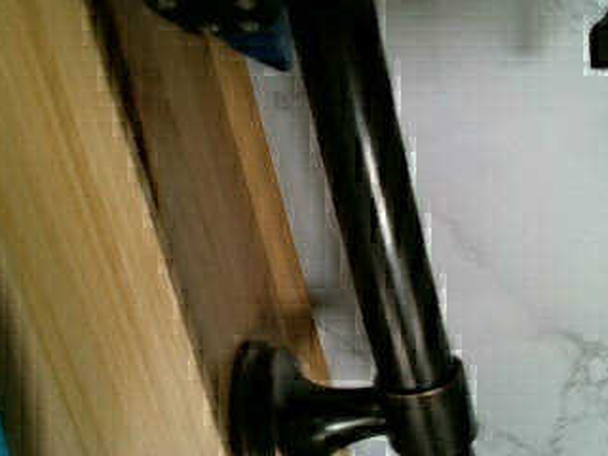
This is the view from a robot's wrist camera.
| depth of the spot at x=276, y=228 | 23 cm. |
| camera range gap the spot at x=489, y=160 over the spot at x=209, y=265 | 7 cm. |
| the handle near x=371, y=228 camera depth | 15 cm. |
| range to the spot at x=308, y=227 | 24 cm. |
| distance between the handle near x=371, y=228 and the spot at x=392, y=120 | 3 cm. |
